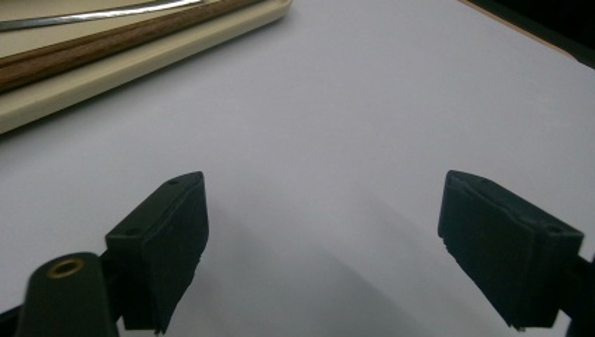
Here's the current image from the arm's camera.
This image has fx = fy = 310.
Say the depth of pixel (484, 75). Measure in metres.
0.25 m.
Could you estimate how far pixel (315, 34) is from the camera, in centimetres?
23 cm.
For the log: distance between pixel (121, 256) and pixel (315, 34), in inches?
8 in.
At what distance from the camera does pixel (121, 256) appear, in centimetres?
6 cm.
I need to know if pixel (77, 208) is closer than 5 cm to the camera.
No.
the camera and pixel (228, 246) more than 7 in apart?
No.
